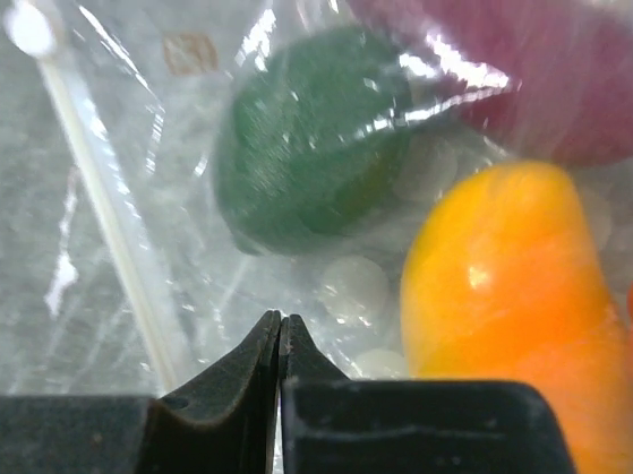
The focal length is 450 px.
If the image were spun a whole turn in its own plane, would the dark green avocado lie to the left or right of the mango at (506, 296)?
left

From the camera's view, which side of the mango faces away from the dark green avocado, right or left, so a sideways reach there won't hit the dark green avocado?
right

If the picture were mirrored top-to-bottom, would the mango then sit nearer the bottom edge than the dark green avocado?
no

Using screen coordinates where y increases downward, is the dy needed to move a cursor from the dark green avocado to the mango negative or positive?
positive

